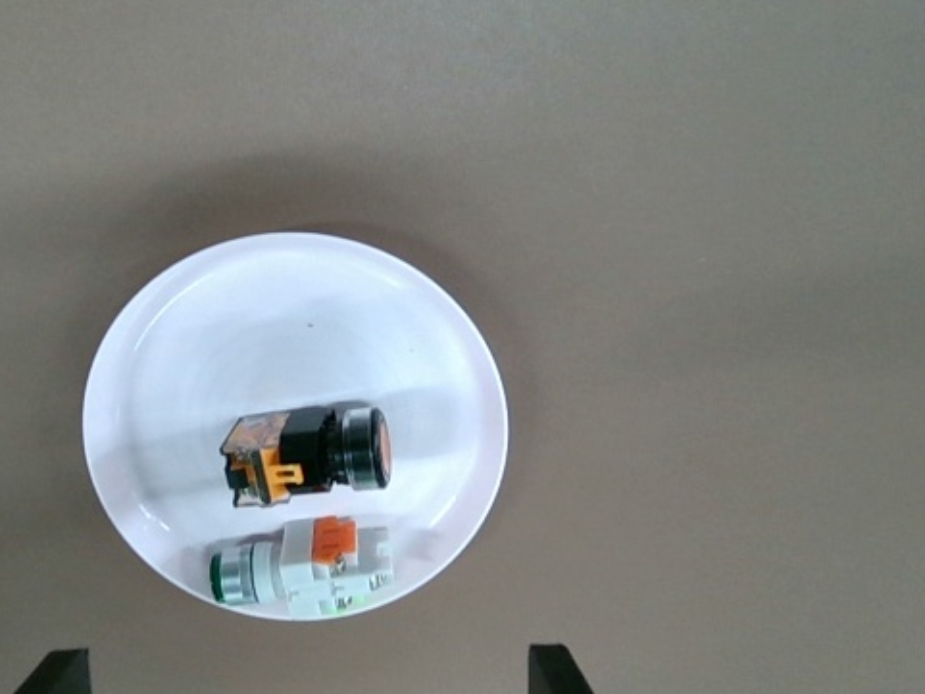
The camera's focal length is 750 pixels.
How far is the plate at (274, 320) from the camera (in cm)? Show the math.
True span ≈ 18.4 cm
Edge pixels: (83, 425), (506, 425)
Span in the image = 506 − 83 = 423 px
Distance from the camera = focal length × true span / span in the image = 750 × 18.4 / 423 = 32.6 cm
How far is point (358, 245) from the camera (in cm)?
29.7
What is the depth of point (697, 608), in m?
0.38
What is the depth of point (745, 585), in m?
0.38
